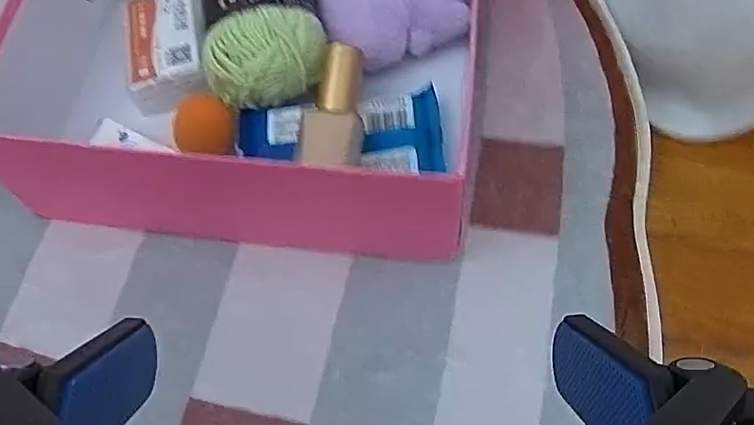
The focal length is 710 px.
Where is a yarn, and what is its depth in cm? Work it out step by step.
Pixel: (263, 55)
Endpoints: (214, 21), (316, 14)
Span in the image = sqrt((316 - 214)**2 + (21 - 14)**2) = 102 px
True span ~ 6.3 cm
Distance from the camera = focal length * true span / span in the image = 710 * 6.3 / 102 = 43.9 cm
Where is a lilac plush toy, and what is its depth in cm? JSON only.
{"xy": [416, 12], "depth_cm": 45.2}
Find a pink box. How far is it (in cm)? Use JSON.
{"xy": [47, 77], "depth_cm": 44.8}
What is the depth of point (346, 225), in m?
0.375
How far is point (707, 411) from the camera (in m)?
0.074
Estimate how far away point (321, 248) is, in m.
0.412
